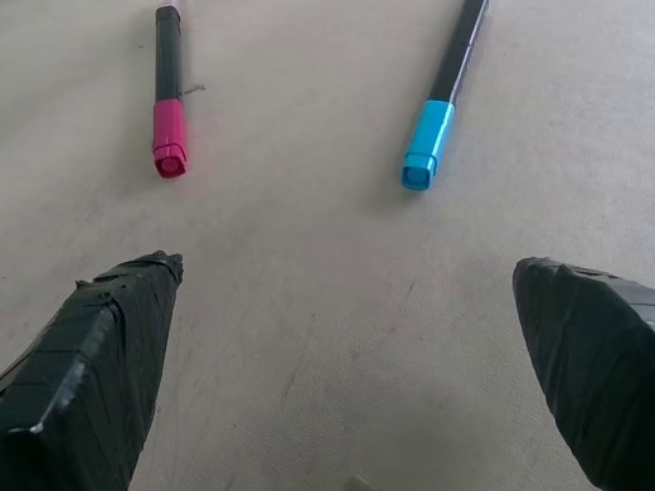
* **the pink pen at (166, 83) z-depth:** 0.182m
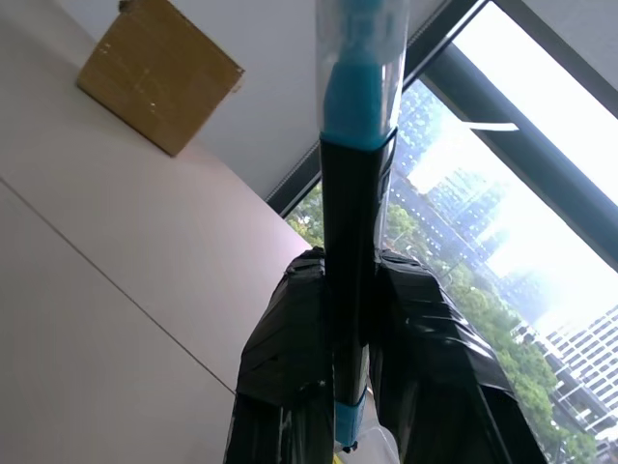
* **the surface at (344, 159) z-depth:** 0.062m
